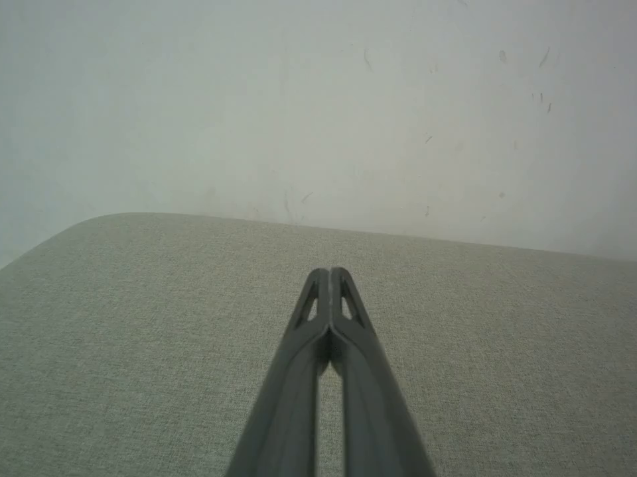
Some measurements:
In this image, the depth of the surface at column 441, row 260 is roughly 398 millimeters.
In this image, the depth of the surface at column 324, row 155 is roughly 565 millimeters.
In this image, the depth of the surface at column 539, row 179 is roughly 540 millimeters.
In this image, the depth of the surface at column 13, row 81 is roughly 555 millimeters.
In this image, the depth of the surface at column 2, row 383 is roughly 231 millimeters.
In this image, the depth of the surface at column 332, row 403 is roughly 216 millimeters.
